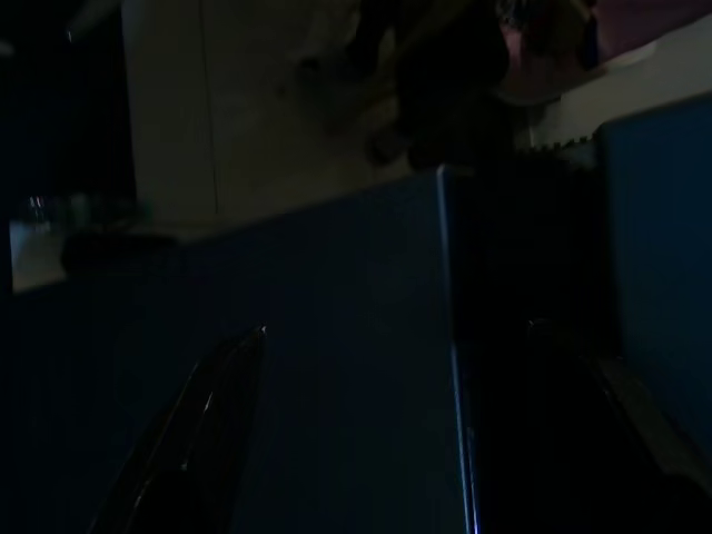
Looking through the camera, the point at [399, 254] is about 15.6 centimetres away.
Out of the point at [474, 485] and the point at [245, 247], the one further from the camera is the point at [245, 247].
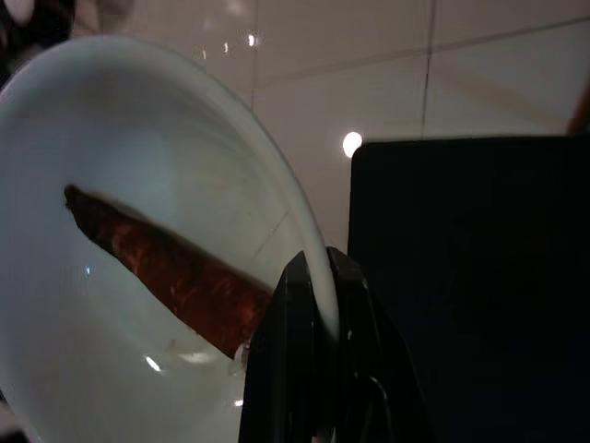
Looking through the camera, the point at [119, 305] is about 15.9 centimetres away.
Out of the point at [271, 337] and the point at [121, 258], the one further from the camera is the point at [121, 258].
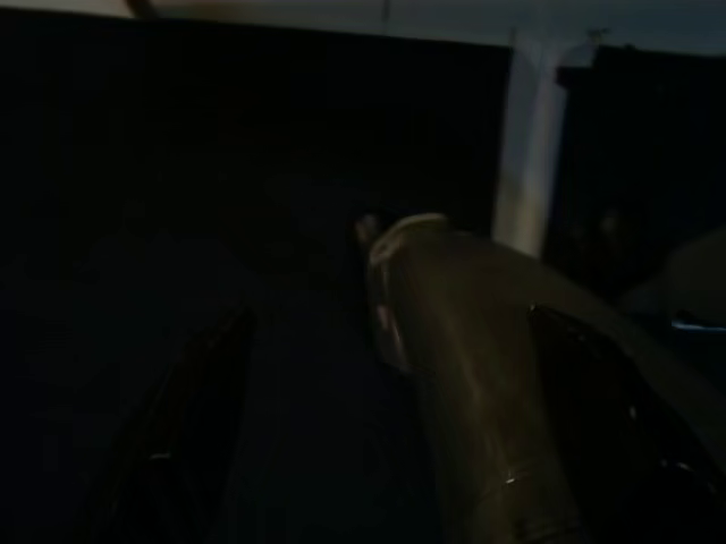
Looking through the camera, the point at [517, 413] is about 10.5 centimetres away.
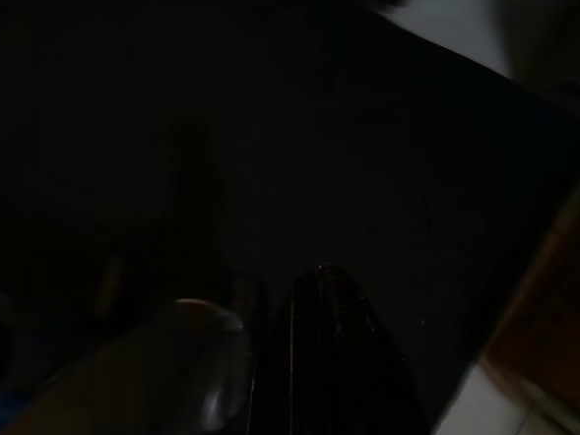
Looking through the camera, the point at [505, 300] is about 75.9 centimetres away.
